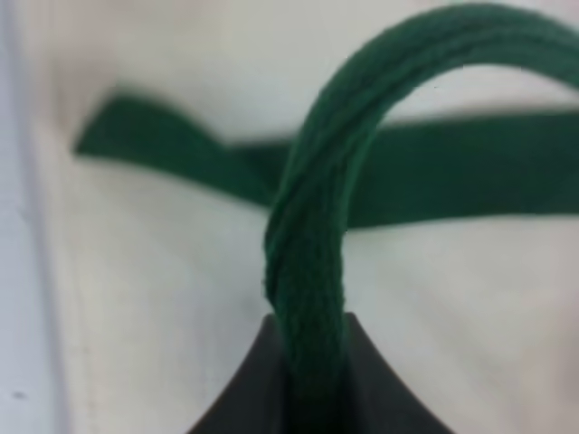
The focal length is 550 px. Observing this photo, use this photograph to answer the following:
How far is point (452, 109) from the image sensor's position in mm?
244

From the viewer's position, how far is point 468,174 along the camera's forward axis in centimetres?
24.8

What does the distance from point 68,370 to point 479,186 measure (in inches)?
8.16

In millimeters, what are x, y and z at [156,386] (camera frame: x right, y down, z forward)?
(-64, 77, 257)

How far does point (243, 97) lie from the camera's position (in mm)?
233

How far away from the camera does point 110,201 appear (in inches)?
9.49

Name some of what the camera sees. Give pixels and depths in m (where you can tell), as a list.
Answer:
- cream cloth (164, 289): 0.249 m
- strap (312, 227)

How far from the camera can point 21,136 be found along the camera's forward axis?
0.232 metres

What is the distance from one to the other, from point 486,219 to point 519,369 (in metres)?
0.075

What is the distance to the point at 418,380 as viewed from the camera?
0.264 metres

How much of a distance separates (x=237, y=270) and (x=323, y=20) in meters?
0.115

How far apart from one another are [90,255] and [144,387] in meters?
0.067

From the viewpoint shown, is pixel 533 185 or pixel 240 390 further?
pixel 533 185

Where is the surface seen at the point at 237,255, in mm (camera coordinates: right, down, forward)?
(-26, 16, 248)

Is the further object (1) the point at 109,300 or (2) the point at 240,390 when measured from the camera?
(1) the point at 109,300

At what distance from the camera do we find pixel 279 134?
0.237 metres

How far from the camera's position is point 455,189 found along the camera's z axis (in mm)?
249
